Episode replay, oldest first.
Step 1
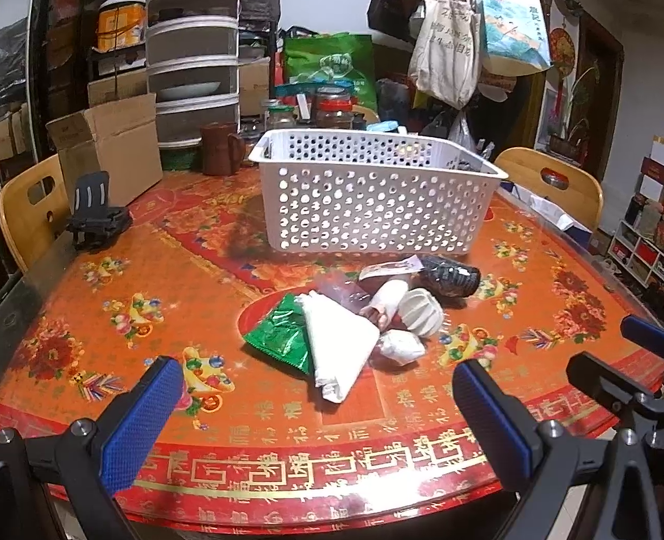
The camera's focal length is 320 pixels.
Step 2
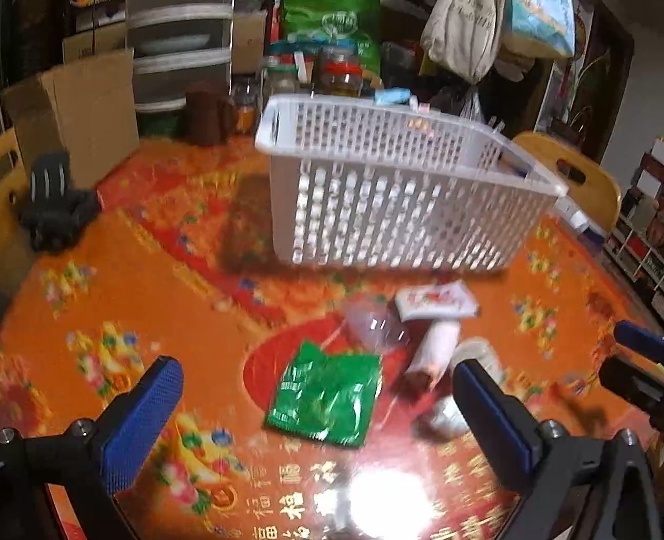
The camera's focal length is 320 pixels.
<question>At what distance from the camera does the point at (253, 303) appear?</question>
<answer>10.6 inches</answer>
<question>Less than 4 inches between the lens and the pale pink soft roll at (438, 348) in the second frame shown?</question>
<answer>no</answer>
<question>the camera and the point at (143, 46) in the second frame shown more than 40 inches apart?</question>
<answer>no</answer>
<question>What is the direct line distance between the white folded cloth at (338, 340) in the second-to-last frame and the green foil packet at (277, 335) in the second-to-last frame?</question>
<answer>2.2 inches</answer>
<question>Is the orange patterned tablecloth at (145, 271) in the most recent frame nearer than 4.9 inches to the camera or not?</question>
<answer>no</answer>
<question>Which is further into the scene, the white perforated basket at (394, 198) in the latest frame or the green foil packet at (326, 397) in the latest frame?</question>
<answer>the white perforated basket</answer>
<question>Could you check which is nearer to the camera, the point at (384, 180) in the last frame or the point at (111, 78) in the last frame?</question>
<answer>the point at (384, 180) in the last frame</answer>
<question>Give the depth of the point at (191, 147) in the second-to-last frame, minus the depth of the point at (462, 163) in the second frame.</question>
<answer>9.2 inches</answer>
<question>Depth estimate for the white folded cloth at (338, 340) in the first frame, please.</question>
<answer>9.6 inches</answer>
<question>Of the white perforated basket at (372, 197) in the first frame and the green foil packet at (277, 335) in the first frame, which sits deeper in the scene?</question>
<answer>the white perforated basket</answer>
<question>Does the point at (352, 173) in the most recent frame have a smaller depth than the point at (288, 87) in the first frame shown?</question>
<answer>yes</answer>
